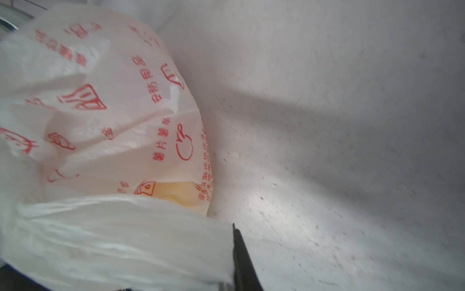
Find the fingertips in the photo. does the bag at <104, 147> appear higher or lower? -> higher
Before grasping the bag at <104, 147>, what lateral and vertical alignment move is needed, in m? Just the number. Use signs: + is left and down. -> [0.084, -0.038]
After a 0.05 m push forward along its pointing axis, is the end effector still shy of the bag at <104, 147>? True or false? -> false
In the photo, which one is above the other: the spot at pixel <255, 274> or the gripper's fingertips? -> the gripper's fingertips
